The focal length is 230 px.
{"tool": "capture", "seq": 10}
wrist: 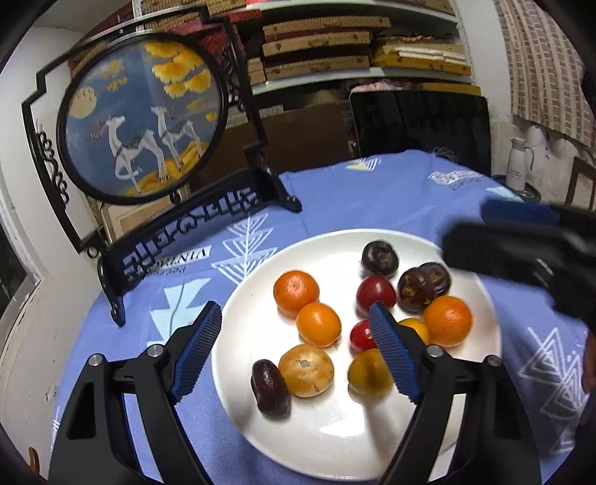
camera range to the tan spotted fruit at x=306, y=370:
144 mm
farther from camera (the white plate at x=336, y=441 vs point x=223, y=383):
point x=223, y=383
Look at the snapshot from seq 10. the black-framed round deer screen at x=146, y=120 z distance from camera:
264 mm
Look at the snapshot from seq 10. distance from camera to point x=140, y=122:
260 mm
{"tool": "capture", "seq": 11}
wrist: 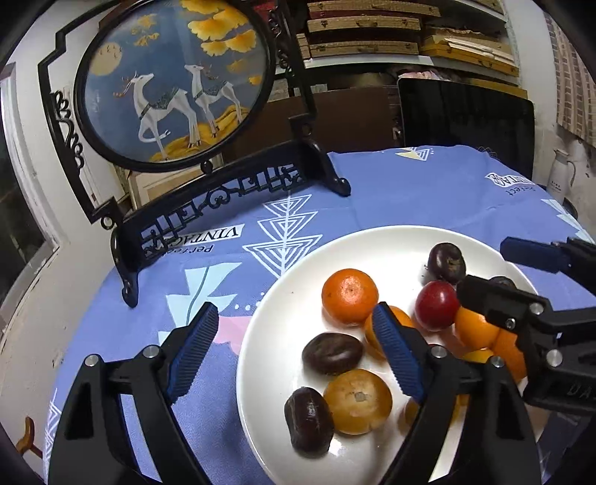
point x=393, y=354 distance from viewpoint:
85 mm
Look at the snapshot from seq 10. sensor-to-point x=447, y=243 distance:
65 mm
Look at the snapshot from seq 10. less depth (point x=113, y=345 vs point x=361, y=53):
point x=113, y=345
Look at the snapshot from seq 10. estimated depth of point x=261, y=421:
131 mm
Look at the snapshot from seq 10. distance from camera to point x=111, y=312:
260 mm
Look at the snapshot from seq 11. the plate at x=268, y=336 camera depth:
163 mm
